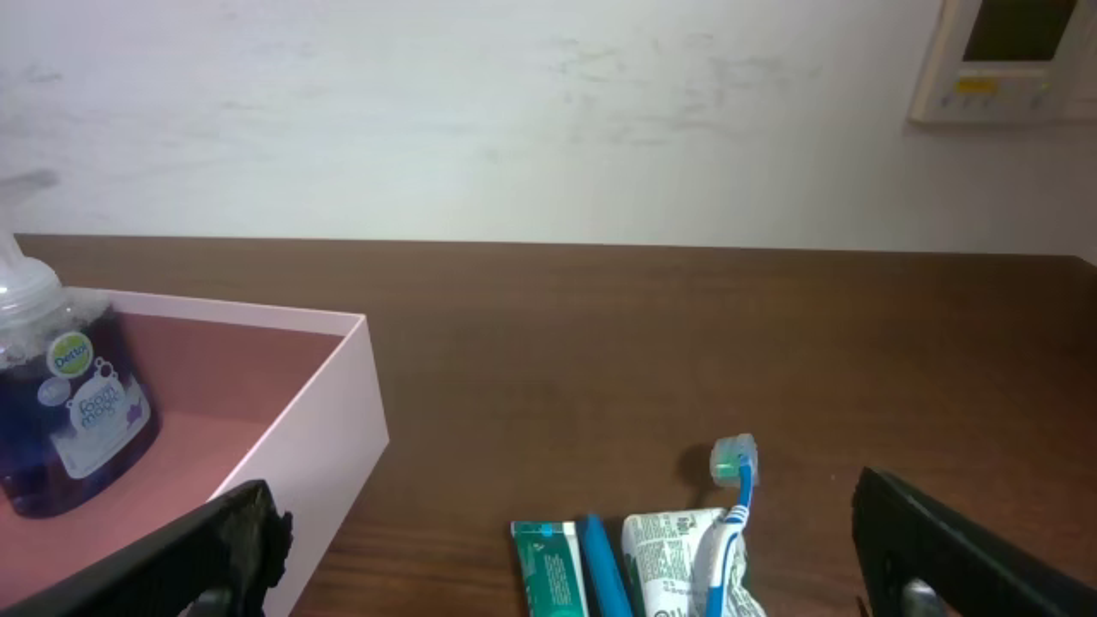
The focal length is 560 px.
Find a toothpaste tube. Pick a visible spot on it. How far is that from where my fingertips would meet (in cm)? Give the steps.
Where the fingertips would meet: at (542, 511), depth ≈ 9.5 cm
Toothpaste tube: at (545, 540), depth ≈ 27.5 cm
Ahead = object depth - fingertip depth = 27.5 - 9.5 = 18.0 cm
Right of the fingertips ≈ 0.1 cm
Down from the fingertips ≈ 8.1 cm
Straight-line distance = sqrt(ahead^2 + right^2 + down^2) = sqrt(18.0^2 + 0.1^2 + 8.1^2) = 19.7 cm
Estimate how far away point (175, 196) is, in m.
0.62
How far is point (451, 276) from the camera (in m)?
0.56
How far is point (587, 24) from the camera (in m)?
0.52
